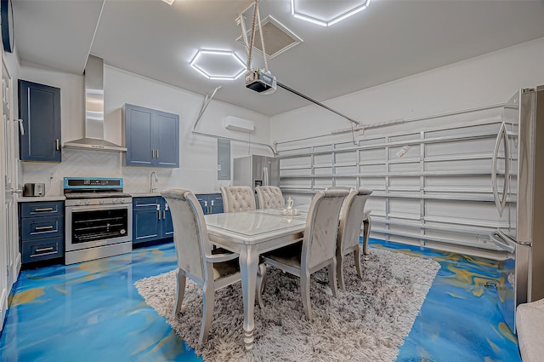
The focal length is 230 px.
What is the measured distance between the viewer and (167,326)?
1794 millimetres

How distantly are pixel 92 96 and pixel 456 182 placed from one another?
588 centimetres

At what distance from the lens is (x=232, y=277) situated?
1.71 metres

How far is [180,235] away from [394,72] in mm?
4311

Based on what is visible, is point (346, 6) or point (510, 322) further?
point (346, 6)

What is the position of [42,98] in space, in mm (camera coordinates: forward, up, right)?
(3166, 1127, -3131)

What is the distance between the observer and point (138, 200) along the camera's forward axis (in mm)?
3758

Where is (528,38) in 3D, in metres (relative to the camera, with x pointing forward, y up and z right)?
(3.10, 1.90, 3.43)

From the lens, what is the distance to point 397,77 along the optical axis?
4266 mm

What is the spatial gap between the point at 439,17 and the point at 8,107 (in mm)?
4724

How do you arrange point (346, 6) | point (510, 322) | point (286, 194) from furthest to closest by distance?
point (286, 194), point (346, 6), point (510, 322)

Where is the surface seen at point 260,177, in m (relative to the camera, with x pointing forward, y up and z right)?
(5.60, 0.08, -0.28)

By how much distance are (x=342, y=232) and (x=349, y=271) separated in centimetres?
83

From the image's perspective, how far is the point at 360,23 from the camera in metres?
2.79

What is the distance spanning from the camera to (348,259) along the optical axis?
3.33 m

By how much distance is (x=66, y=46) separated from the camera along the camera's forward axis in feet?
9.47

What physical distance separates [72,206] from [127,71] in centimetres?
245

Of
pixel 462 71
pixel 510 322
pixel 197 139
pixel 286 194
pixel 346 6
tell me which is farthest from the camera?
pixel 286 194

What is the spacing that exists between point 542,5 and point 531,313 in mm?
3249

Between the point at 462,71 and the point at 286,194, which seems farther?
the point at 286,194

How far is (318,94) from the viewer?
504cm

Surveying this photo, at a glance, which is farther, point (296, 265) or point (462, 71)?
point (462, 71)

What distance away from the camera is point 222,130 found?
5594 millimetres
